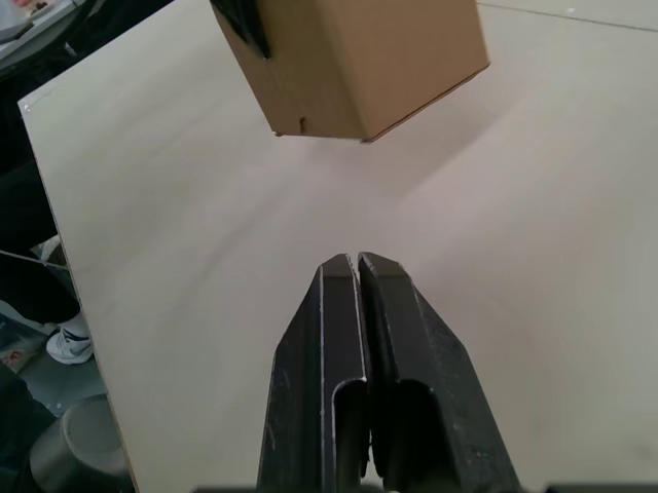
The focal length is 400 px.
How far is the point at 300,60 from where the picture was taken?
0.506 ft

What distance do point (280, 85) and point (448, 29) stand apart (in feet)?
0.250

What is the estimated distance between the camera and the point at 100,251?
0.310 metres

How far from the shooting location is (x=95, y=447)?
1.072 ft

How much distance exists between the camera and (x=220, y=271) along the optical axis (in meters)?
0.248

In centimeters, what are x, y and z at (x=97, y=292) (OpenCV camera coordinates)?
(-16.5, 3.4, 28.2)

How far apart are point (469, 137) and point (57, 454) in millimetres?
395

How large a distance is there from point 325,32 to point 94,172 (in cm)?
34.8

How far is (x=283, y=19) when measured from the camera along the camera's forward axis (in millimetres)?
148

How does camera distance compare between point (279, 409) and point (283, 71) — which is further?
point (283, 71)

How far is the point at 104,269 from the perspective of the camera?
0.294 metres

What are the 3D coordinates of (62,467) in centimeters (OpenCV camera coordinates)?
(-21.5, 18.0, 31.9)

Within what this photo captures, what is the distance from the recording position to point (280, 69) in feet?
0.570

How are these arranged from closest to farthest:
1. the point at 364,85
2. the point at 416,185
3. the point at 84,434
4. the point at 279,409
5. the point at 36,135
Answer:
1. the point at 279,409
2. the point at 364,85
3. the point at 416,185
4. the point at 84,434
5. the point at 36,135

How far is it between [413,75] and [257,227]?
0.146 meters

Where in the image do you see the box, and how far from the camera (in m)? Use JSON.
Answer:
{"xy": [361, 62], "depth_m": 0.136}

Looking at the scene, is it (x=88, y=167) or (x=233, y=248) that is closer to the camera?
(x=233, y=248)

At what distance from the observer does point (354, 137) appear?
15.4cm
